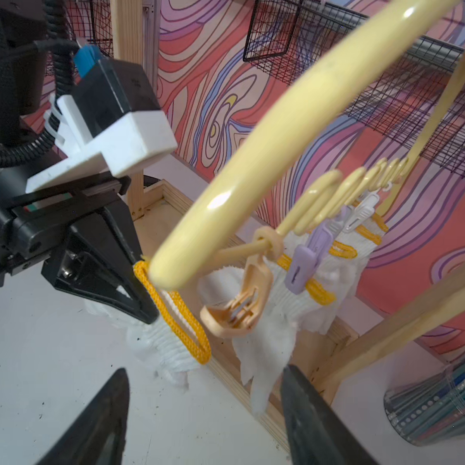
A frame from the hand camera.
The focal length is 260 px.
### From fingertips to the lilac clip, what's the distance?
Approximately 0.126m.

